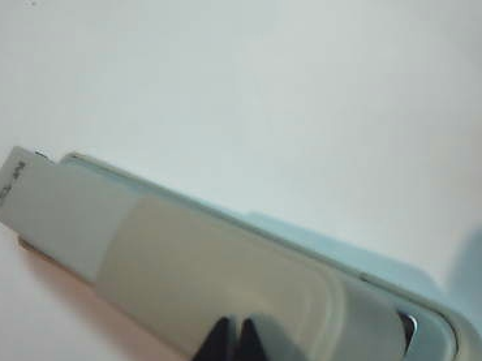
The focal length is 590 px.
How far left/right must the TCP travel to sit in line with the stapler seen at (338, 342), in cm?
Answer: My estimate is 1.7 centimeters to the right.
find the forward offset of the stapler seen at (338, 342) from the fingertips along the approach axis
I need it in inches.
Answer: Looks like 0.3 inches.
